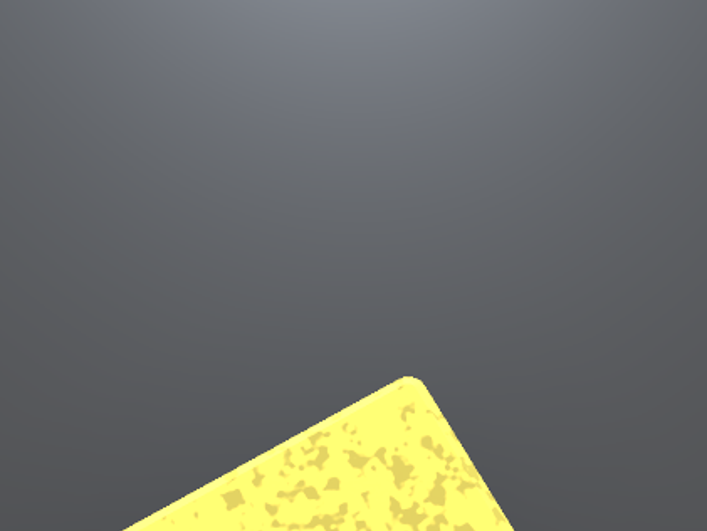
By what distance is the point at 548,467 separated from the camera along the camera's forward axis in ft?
0.793

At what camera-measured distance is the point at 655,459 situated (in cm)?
24.1

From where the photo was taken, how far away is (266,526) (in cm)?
21.3

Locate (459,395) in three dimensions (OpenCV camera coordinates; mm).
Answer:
(22, 27, 249)

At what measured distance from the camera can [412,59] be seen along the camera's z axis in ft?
0.932

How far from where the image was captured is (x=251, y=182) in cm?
27.2

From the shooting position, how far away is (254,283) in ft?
0.860

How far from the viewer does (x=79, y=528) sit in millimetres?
242

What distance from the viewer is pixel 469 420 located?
24.7 centimetres

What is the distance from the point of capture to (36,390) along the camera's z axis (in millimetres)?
254

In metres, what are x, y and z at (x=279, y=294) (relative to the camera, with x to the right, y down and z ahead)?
(-0.016, 0.006, 0.261)
